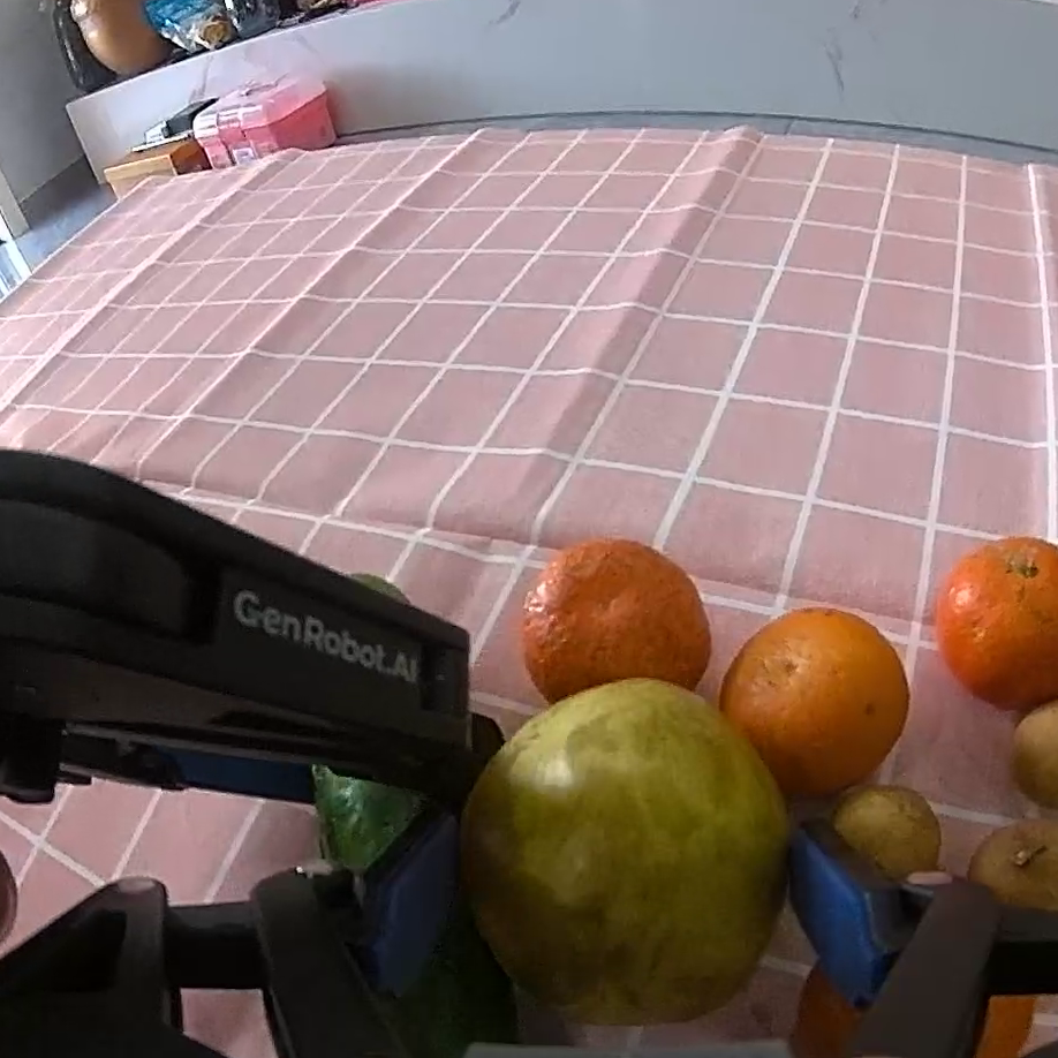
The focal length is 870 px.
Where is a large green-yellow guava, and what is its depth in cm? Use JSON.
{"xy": [625, 837], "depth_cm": 12.5}
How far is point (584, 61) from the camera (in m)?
1.452
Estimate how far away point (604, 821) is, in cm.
12.6
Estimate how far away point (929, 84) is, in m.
1.277
